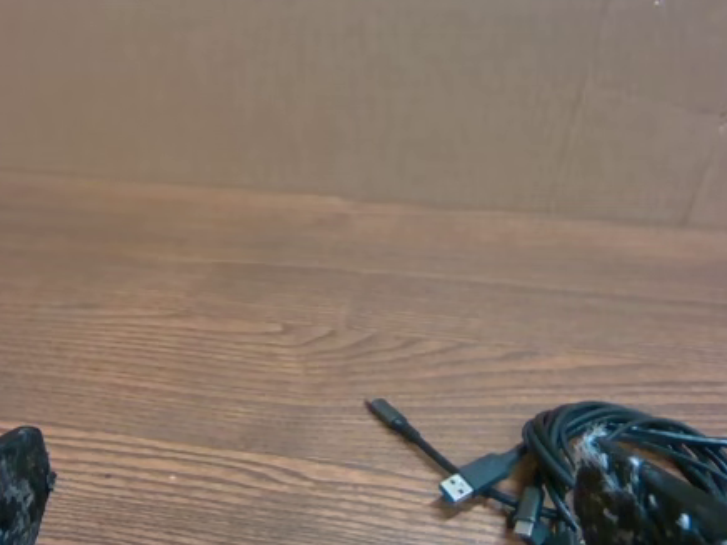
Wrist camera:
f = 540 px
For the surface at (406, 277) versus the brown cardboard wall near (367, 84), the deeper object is the brown cardboard wall near (367, 84).
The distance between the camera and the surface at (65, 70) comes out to 56.9 cm.
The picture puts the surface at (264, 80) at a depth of 56.5 cm.
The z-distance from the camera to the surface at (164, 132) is 59.6 cm.
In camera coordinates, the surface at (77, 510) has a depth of 25.9 cm.
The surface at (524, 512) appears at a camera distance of 26.5 cm.
